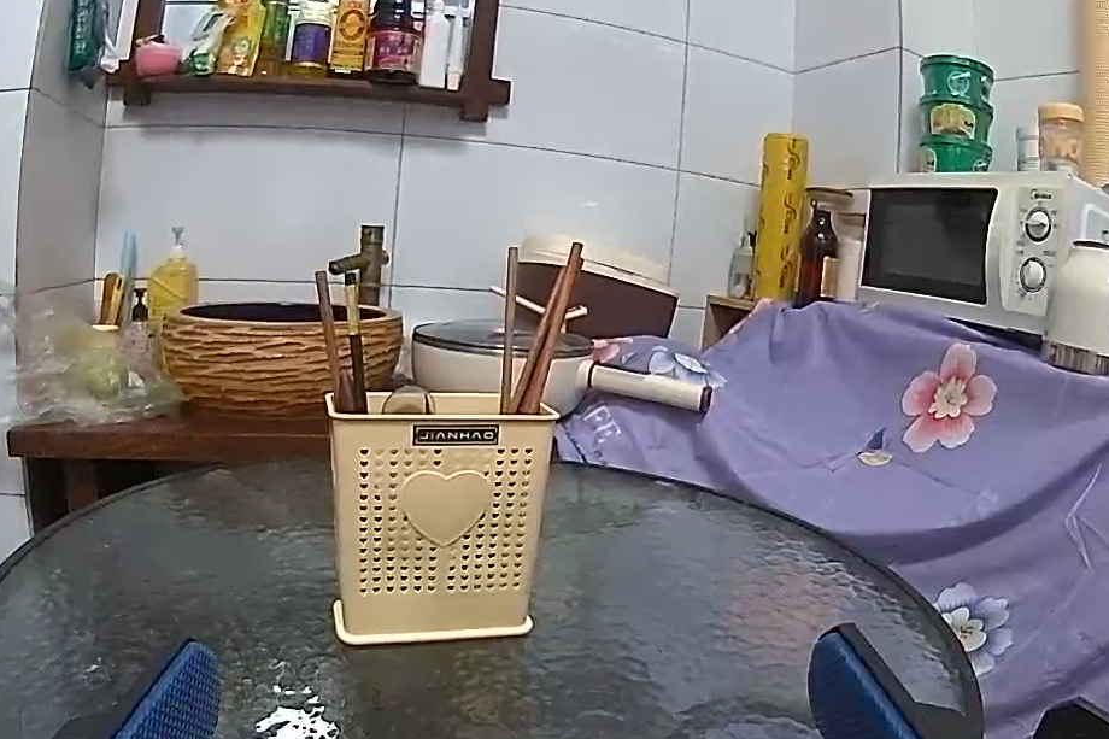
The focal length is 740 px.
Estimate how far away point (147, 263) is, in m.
1.27
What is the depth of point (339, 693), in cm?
40.4
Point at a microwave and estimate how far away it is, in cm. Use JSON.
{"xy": [962, 245], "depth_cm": 99.9}
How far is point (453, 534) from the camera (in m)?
0.46
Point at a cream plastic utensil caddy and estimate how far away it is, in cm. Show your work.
Position in the image: (440, 496)
Endpoints: (335, 521), (541, 513)
Apparent size = √((541 − 335)² + (521 − 513)²) = 206 px
Real size ≈ 13.1 cm
Distance = focal length × real size ÷ apparent size = 740 × 13.1 ÷ 206 = 47.1 cm
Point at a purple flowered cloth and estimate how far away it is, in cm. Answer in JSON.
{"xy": [1043, 502], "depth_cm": 70.1}
